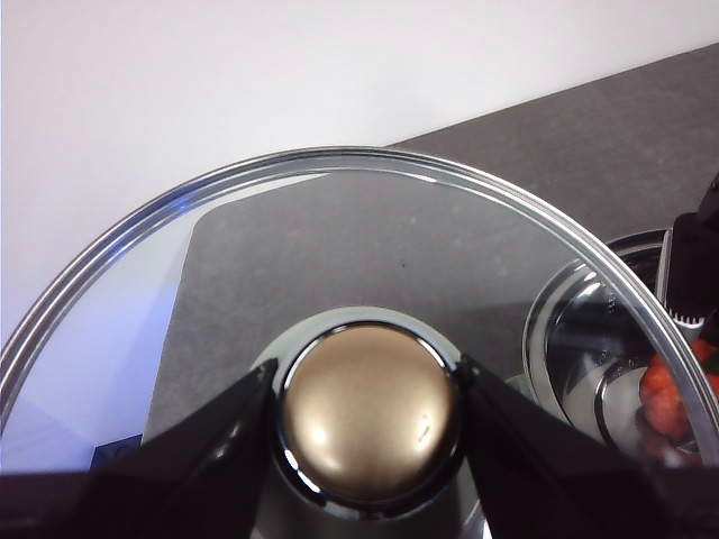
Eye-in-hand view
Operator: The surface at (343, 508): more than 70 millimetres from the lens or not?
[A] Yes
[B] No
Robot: [A]
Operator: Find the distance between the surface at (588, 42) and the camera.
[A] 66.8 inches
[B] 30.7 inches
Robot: [B]
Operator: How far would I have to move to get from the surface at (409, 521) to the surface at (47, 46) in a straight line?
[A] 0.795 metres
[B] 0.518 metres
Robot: [A]
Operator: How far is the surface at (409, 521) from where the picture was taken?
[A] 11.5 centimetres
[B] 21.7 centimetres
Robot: [A]
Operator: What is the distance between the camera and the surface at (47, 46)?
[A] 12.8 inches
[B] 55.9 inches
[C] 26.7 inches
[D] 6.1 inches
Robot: [C]
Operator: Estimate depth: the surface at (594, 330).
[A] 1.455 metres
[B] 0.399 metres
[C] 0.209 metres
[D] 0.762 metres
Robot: [B]
